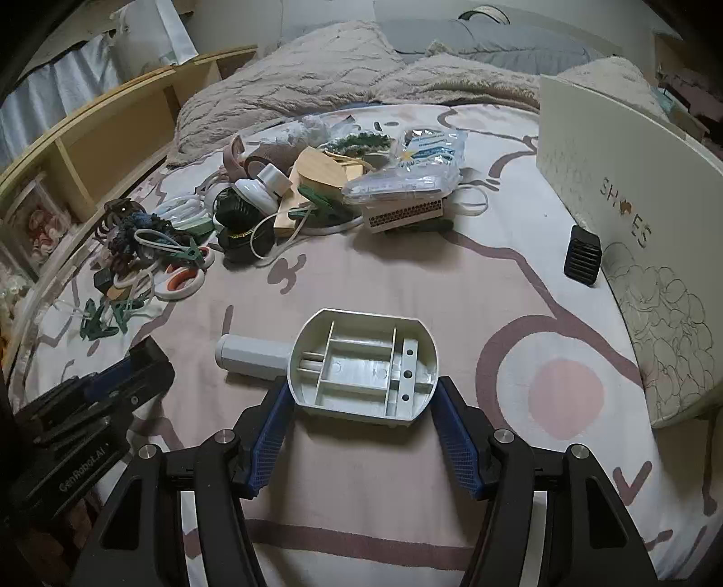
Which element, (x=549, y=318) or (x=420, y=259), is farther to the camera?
(x=420, y=259)

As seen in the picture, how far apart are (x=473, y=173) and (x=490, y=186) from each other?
30mm

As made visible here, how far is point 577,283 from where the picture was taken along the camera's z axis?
0.142 metres

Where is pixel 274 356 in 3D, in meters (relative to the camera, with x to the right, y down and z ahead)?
(-0.043, 0.022, 0.127)

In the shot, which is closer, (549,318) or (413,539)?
(413,539)

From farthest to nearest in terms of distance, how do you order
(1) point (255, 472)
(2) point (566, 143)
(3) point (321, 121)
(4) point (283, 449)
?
(3) point (321, 121) → (2) point (566, 143) → (4) point (283, 449) → (1) point (255, 472)

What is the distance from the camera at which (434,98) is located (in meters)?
0.402

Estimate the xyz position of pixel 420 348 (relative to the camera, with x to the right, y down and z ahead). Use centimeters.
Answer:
(2.5, 1.7, 12.2)

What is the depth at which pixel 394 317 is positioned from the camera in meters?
0.123

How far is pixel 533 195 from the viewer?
0.677 feet

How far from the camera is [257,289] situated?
0.606 feet

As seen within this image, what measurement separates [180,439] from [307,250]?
15.5 cm

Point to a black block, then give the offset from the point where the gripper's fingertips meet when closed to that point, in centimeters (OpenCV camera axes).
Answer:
(582, 262), offset (13.8, -6.8, 0.7)

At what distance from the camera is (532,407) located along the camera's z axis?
107 millimetres

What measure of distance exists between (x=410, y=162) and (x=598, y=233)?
17.4cm

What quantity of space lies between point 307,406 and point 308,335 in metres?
0.034

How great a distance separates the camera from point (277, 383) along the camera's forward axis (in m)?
0.111

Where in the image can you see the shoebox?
[642,190]

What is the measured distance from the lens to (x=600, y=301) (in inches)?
5.14
